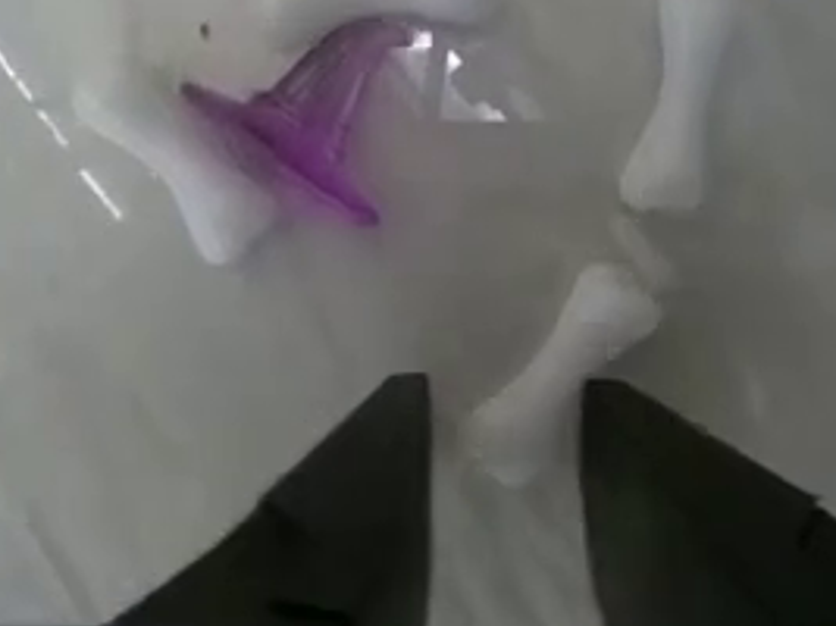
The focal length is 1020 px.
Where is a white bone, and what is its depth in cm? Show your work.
Pixel: (612, 314)
Endpoints: (483, 466), (635, 279)
Size in pixels = √((635 - 483)² + (466 - 279)²) = 241 px
Physical size ≈ 2.6 cm
Depth = focal length × physical size / size in pixels = 1020 × 2.6 / 241 = 11.0 cm
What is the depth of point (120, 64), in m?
0.111
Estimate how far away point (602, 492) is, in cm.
9.4
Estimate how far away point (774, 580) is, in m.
0.064
